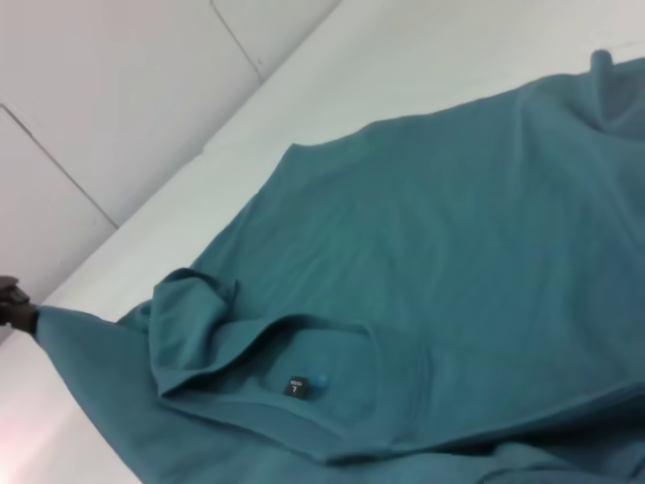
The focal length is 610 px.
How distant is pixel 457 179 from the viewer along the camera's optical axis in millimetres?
483

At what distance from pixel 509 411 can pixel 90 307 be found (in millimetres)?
623

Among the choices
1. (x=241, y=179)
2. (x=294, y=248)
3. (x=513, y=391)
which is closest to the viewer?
(x=513, y=391)

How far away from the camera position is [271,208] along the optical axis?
2.085 feet

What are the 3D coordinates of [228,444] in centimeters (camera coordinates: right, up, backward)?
(-6.4, -12.8, -39.5)

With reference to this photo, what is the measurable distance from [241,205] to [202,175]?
0.715 feet

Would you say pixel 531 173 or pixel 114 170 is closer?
pixel 531 173

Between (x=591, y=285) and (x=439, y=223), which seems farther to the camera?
(x=439, y=223)

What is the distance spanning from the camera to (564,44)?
551 mm

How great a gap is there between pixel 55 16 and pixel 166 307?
61.9 centimetres

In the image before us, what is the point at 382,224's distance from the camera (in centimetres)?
50.0

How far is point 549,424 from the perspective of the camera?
0.909 ft

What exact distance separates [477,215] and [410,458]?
0.190 meters

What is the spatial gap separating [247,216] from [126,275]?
0.784ft

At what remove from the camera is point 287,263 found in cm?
54.4

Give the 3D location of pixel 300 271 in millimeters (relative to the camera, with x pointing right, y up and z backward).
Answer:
(-23, -23, -519)

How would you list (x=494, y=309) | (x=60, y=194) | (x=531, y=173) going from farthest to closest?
(x=60, y=194)
(x=531, y=173)
(x=494, y=309)

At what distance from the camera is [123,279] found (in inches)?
31.07

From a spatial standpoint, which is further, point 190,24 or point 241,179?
point 190,24

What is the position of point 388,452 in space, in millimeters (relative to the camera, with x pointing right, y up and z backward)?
(31, -107, -318)

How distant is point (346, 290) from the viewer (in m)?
0.457

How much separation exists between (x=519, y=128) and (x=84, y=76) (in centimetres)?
73.3

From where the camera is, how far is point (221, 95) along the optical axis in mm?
1111
